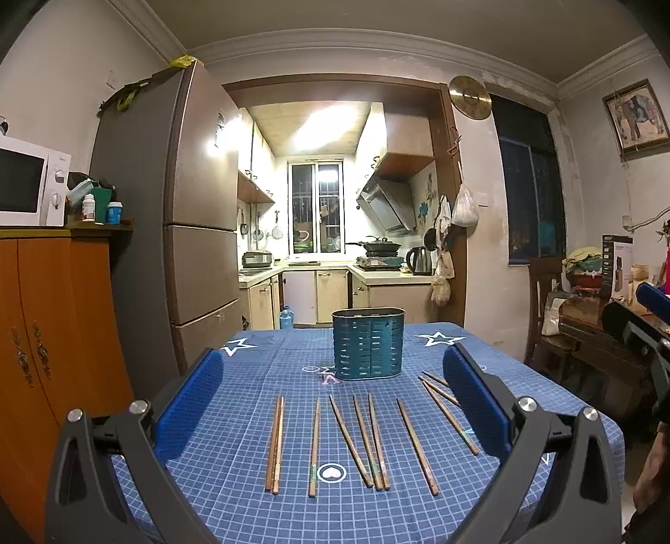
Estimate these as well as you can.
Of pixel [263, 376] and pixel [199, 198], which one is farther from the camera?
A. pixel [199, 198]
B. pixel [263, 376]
A. pixel [199, 198]
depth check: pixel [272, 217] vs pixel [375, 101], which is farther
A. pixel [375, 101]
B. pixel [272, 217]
B. pixel [272, 217]
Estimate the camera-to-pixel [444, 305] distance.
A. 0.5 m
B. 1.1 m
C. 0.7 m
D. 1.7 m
D. 1.7 m
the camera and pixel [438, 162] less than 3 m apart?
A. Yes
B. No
A. Yes
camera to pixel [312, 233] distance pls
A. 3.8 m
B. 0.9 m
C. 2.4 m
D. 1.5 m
A. 3.8 m
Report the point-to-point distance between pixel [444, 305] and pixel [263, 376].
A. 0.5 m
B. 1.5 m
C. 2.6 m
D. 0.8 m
B. 1.5 m
